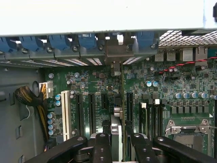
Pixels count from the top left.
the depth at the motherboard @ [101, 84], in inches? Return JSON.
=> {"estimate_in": 8.5}
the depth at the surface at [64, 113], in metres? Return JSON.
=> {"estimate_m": 0.205}
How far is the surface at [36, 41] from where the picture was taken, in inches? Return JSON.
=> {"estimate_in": 3.7}
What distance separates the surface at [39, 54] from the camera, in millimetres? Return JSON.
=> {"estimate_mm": 105}
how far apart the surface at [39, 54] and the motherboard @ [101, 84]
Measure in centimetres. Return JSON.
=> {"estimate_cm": 12.2}
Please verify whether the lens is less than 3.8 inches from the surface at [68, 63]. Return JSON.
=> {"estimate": false}
